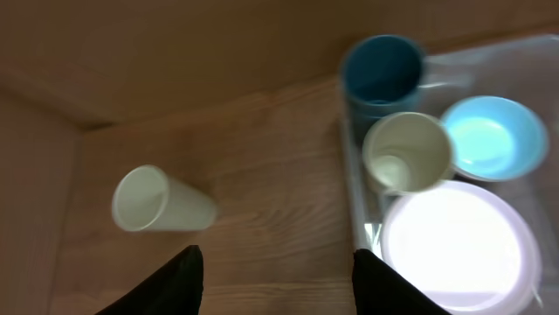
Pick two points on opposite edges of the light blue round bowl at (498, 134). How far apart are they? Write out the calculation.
Actual span: about 12.1 cm
Edge pixels: (485, 96), (509, 178)
Span in the image = sqrt((509 - 485)^2 + (178 - 96)^2) = 85 px
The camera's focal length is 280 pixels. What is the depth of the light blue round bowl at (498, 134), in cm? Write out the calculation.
Depth = focal length * actual span / span in the image = 280 * 12.1 / 85 = 39.9 cm
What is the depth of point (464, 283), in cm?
38.0
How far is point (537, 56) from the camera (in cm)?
35.5
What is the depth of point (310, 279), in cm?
46.0
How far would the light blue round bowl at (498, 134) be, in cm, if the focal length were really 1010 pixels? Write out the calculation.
Depth = focal length * actual span / span in the image = 1010 * 12.1 / 85 = 143.8 cm
